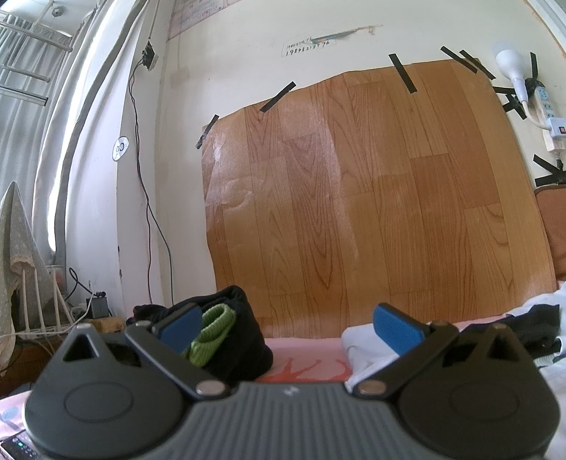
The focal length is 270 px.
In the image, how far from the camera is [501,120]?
0.383 m

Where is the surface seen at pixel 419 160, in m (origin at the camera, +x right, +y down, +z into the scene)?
(0.238, -0.124, 0.427)

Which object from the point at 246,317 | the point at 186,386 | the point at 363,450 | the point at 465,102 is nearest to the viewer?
the point at 363,450

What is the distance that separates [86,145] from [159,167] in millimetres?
224

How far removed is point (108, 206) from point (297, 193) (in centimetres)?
39.9

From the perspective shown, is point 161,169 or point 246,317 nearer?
point 246,317

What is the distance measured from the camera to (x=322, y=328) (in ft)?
1.603

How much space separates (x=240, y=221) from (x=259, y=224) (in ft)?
0.136

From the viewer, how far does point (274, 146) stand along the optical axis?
509mm

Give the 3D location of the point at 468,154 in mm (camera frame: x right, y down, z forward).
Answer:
(335, -141, 401)

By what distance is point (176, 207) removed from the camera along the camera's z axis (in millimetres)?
580

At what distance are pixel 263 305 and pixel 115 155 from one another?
45.4 cm

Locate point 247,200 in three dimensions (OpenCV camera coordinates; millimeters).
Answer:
(-69, -58, 526)

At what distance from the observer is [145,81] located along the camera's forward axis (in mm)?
555

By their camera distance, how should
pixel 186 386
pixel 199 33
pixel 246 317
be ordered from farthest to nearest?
pixel 199 33
pixel 246 317
pixel 186 386

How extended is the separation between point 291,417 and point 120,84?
28.84 inches

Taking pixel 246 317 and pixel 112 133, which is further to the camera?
pixel 112 133

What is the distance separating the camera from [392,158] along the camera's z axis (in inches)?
17.48

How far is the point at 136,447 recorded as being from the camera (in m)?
0.036

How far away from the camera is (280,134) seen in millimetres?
505

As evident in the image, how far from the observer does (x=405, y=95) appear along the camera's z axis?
430mm

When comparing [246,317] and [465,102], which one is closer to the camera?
[246,317]

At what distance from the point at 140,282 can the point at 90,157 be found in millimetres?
337
